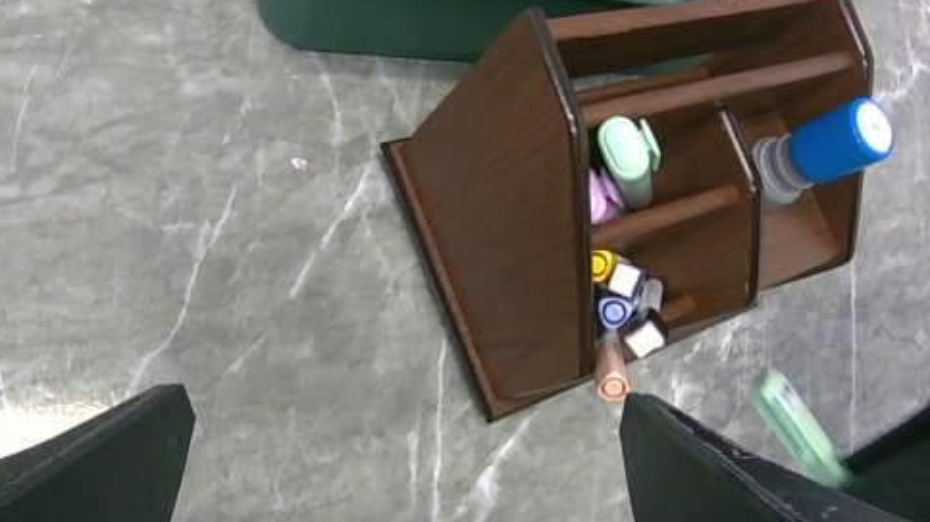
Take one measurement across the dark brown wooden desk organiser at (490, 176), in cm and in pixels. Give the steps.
True span ≈ 22.4 cm
Opposite edges: (422, 252), (871, 68)
Span in pixels = √((871 − 422)² + (252 − 68)²) = 485 px
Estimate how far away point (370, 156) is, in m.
0.382
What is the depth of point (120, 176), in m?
0.329
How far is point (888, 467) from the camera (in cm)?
34.1
